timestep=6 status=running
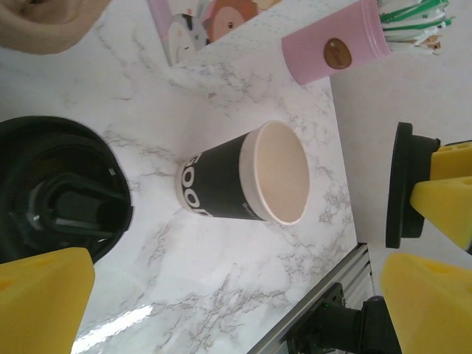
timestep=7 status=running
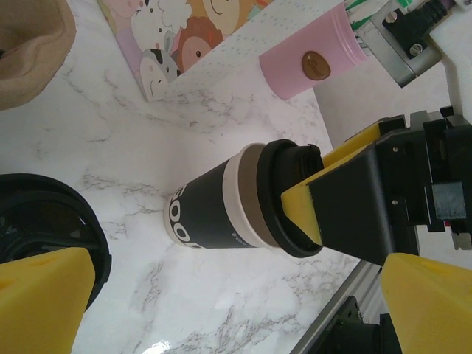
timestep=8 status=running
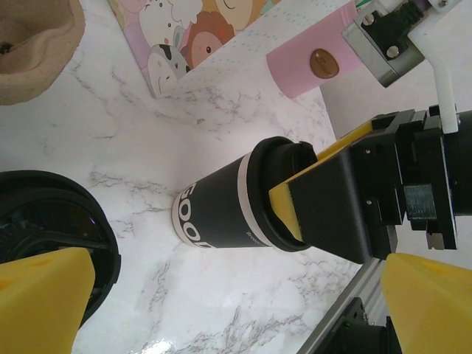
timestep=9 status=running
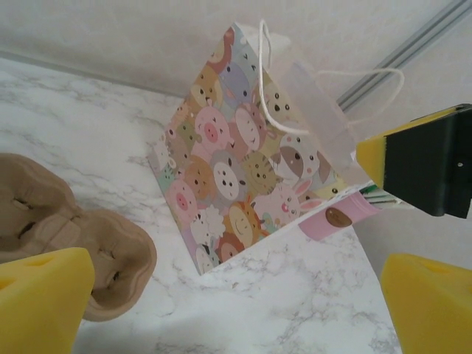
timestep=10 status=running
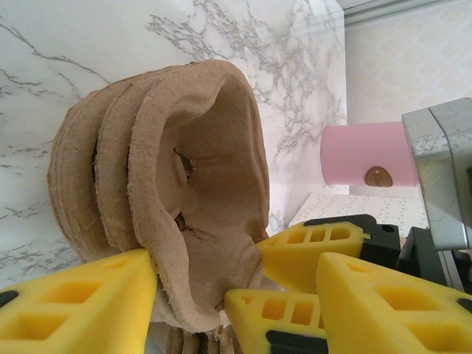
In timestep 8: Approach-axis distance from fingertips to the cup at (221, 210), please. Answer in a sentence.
Projected onto the approach axis, the distance from the fingertips to the cup at (221, 210) comes to 10.9 cm.
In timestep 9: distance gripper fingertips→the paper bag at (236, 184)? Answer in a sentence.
The paper bag at (236, 184) sits 25.4 cm from the gripper's fingertips.
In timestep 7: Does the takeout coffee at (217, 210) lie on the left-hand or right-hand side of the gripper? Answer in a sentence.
To line up with the takeout coffee at (217, 210), the gripper must shift left.
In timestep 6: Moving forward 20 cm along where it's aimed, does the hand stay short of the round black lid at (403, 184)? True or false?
False.
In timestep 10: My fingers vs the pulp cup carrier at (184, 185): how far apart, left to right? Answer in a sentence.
Relative to the jaws, the side-to-side position of the pulp cup carrier at (184, 185) is 3.1 cm to the left.
